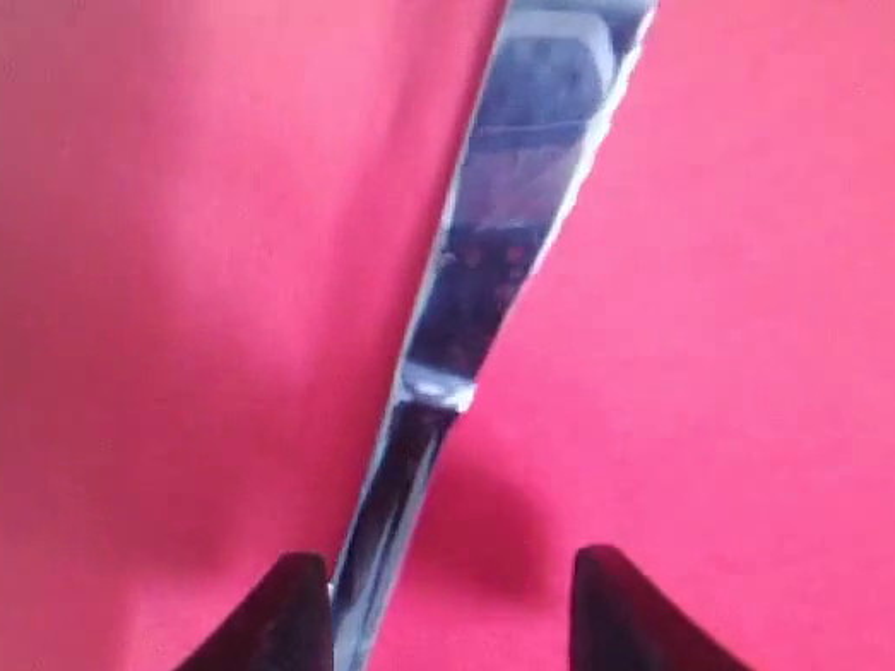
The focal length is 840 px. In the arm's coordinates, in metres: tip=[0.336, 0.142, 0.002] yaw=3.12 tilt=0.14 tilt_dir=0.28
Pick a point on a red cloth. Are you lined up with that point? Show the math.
Red cloth: at (165, 206)
Going straight down, the gripper lands at: (457, 567)
Offset right in the image ≈ -0.045 m
Offset up in the image ≈ 0.052 m
Image right, in the arm's axes = (cos(yaw), sin(yaw)) = (cos(3.12), sin(3.12)) = (-1.000, 0.022)
Image up, in the arm's axes = (-sin(yaw), cos(yaw)) = (-0.022, -1.000)
Move = offset right * image right + offset up * image up = -0.045 * (-1.000, 0.022) + 0.052 * (-0.022, -1.000) = (0.044, -0.053) m
New position = tip + move = (0.336, 0.142) + (0.044, -0.053) = (0.380, 0.089) m
Length of the move = sqrt(0.044^2 + (-0.053)^2) = 0.069 m
Lined up (within 0.02 m)? 0.069 >= 0.02, so no
